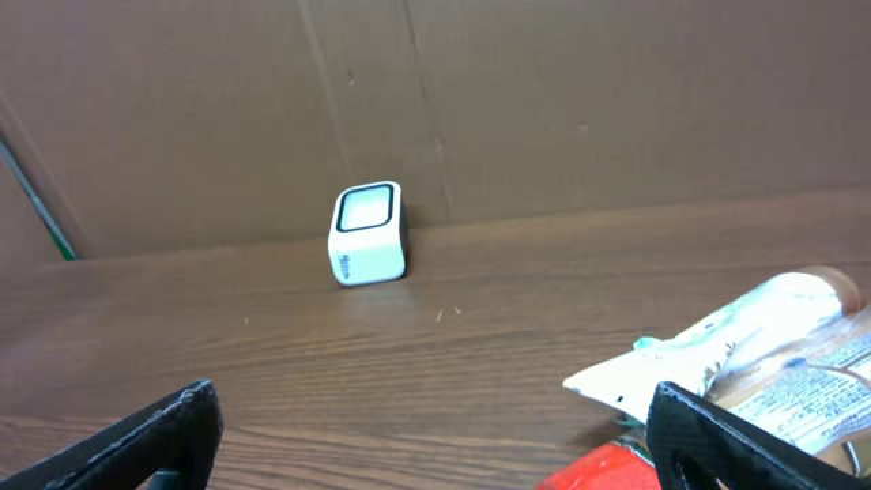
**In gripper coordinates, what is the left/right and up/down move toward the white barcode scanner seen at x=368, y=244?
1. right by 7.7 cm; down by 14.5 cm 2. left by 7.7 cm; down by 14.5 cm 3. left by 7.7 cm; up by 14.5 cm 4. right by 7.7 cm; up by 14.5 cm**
2. left by 7.7 cm; down by 14.5 cm

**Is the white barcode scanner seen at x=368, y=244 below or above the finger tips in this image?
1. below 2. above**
2. above

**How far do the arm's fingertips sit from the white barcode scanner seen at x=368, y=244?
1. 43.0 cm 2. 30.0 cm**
1. 43.0 cm

